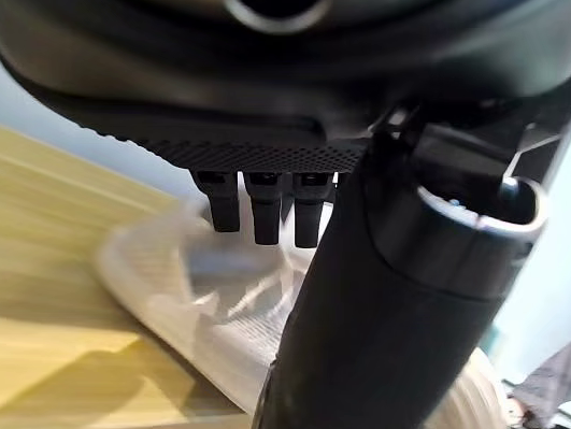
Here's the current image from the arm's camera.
pixel x=328, y=255 or pixel x=241, y=354 farther away = pixel x=241, y=354
farther target (pixel x=447, y=372, pixel x=88, y=418) = pixel x=88, y=418
less depth (pixel x=386, y=383 vs pixel x=234, y=428) = pixel x=386, y=383
pixel x=454, y=312 distance to camera = 56 millimeters
direct distance pixel x=88, y=418–pixel x=386, y=383 = 122 millimeters
